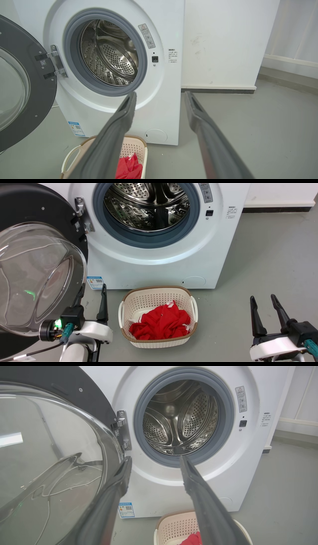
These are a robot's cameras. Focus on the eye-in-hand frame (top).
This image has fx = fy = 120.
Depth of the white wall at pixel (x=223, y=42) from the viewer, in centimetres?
90.7
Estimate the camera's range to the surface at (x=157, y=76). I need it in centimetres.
48.4
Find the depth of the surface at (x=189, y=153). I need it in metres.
0.633
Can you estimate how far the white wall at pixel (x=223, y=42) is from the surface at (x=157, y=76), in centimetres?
71.4
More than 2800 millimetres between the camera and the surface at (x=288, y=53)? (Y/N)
N
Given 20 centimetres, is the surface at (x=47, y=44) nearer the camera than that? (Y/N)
N
